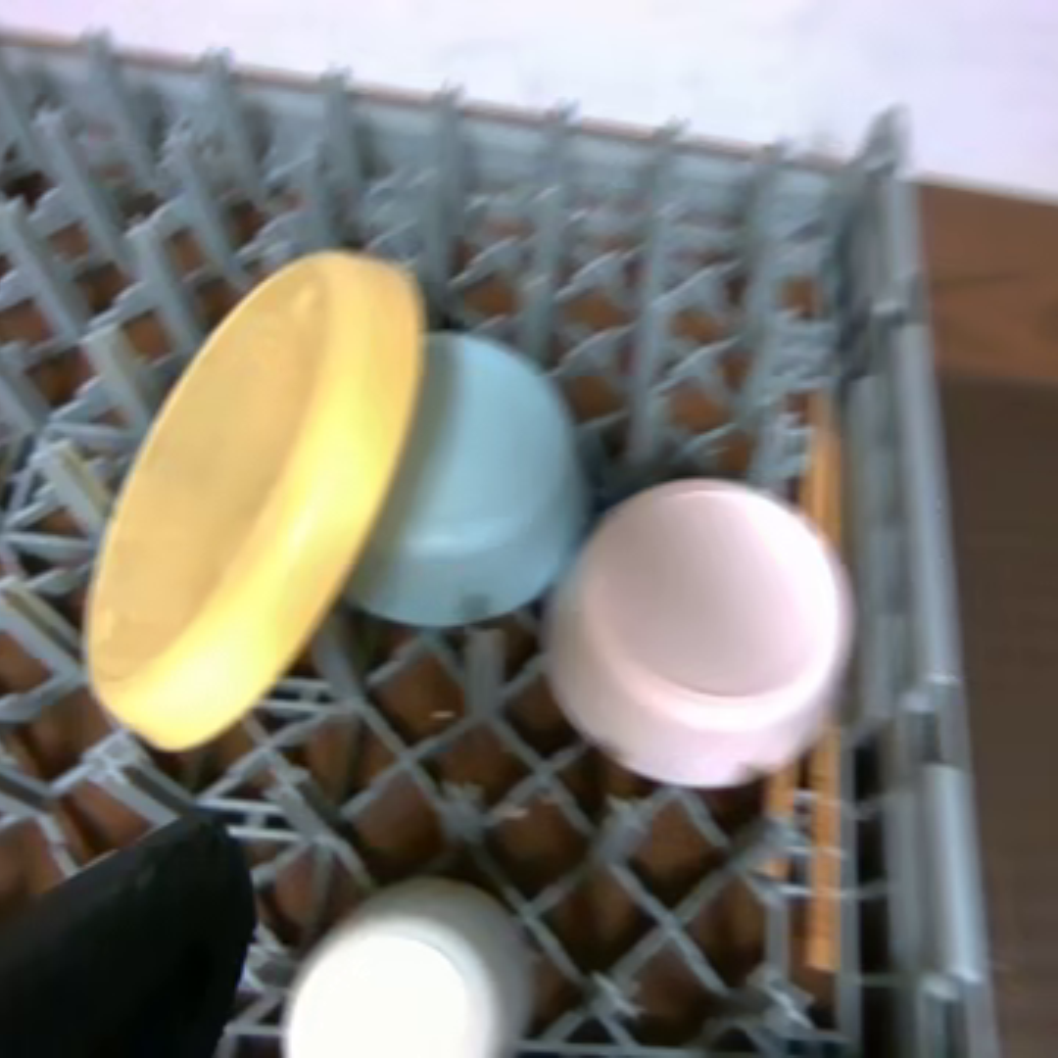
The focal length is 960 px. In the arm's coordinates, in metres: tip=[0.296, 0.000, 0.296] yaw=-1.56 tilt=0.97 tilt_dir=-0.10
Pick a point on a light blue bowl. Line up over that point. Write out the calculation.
Light blue bowl: at (480, 527)
Going straight down, the gripper lands at: (529, 996)
Gap right in the picture ~ -0.030 m
Gap up in the picture ~ 0.149 m
Picture right, in the arm's axes = (cos(yaw), sin(yaw)) = (cos(-1.56), sin(-1.56)) = (0.011, -1.000)
Picture up, in the arm's axes = (-sin(yaw), cos(yaw)) = (1.000, 0.011)
Move = gap right * picture right + gap up * picture up = -0.030 * (0.011, -1.000) + 0.149 * (1.000, 0.011) = (0.149, 0.032) m
Target = tip + move = (0.296, 0.000) + (0.149, 0.032) = (0.445, 0.032) m
Length of the move = sqrt(0.149**2 + 0.032**2) = 0.152 m
Lined up to begin with (within 0.02 m)? 0.152 >= 0.02, so no
